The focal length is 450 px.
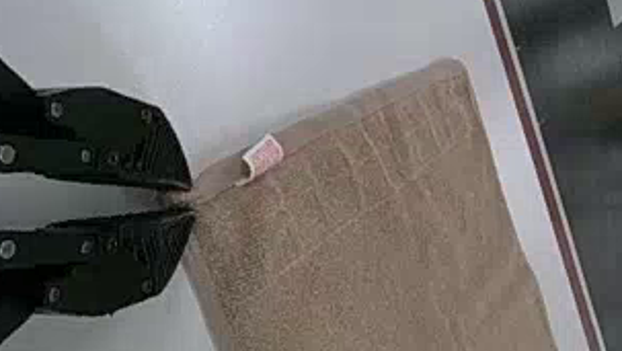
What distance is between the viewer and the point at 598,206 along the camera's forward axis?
360.2 centimetres

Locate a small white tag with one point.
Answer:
(263, 159)

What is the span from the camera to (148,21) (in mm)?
255

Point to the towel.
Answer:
(376, 286)

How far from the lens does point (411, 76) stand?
1.277 feet

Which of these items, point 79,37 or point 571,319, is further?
point 571,319

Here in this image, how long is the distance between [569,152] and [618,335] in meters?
1.59

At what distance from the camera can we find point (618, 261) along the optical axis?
3798 mm

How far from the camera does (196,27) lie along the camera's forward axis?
0.27m

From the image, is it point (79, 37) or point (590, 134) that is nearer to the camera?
point (79, 37)

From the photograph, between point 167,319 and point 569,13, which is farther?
point 569,13

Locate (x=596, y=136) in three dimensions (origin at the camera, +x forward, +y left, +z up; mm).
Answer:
(3944, -2635, 362)

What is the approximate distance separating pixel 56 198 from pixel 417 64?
306 mm

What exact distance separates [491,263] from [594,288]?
3480 mm

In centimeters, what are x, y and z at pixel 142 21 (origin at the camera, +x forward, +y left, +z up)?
(25.3, 9.1, 8.4)

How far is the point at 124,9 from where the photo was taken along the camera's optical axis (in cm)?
24.8

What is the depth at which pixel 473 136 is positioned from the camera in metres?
0.43

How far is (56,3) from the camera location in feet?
0.75

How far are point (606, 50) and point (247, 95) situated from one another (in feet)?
19.33
